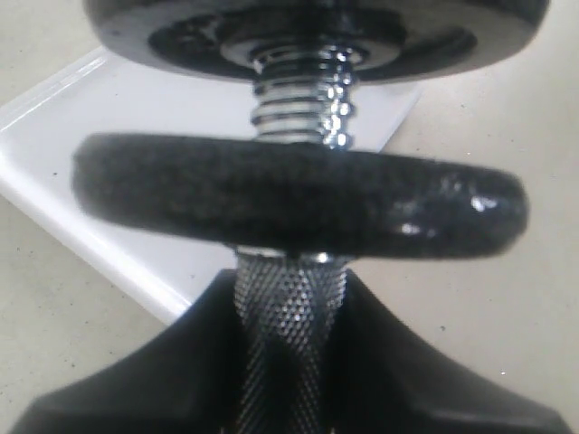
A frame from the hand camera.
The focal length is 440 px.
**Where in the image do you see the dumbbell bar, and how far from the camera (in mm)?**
(289, 335), 90 mm

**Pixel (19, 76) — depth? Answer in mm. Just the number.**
320

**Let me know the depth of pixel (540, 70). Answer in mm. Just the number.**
376

